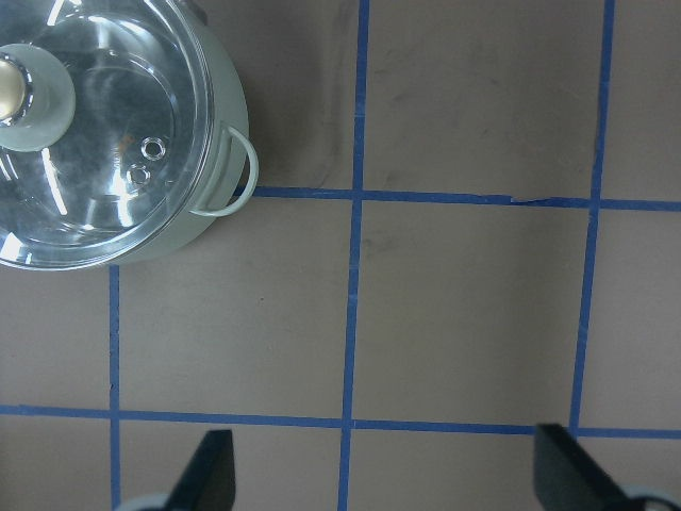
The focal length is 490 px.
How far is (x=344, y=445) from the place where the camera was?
20.35 inches

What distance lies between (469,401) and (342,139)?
29.9 cm

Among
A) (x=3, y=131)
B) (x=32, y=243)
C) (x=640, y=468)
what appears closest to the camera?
(x=3, y=131)

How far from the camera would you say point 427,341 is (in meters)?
0.505

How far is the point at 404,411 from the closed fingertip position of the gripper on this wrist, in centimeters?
37.2

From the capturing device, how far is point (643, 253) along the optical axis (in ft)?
1.620

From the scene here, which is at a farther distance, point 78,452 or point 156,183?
point 78,452

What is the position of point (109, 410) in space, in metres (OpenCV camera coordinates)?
(-0.250, 0.166, 0.514)

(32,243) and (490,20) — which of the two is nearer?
(32,243)

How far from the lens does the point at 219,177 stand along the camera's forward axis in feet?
1.296

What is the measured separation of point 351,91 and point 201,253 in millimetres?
220

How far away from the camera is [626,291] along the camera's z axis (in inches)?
19.61

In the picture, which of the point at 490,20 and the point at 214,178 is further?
the point at 490,20

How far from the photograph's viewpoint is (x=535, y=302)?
50.0 centimetres

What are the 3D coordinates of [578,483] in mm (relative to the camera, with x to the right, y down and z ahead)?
(55, 55, 117)

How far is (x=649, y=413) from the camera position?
51.2 cm

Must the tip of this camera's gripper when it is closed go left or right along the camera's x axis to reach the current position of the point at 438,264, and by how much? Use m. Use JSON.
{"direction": "right", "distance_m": 0.082}

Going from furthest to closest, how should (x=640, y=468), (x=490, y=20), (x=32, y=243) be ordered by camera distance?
1. (x=640, y=468)
2. (x=490, y=20)
3. (x=32, y=243)

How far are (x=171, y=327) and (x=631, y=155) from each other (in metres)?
0.491

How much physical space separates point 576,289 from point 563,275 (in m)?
0.020

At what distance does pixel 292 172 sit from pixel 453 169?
0.160 meters

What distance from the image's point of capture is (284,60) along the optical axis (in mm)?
475

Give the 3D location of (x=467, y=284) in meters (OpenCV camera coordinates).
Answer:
(0.122, 0.033, 0.498)

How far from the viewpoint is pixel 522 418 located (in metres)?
0.514

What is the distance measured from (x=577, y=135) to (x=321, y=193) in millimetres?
257

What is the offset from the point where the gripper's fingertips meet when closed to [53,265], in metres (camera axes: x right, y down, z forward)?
(-0.228, -0.050, 0.204)

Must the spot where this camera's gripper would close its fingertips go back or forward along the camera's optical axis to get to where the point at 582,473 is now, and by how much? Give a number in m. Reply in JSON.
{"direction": "back", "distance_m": 0.044}
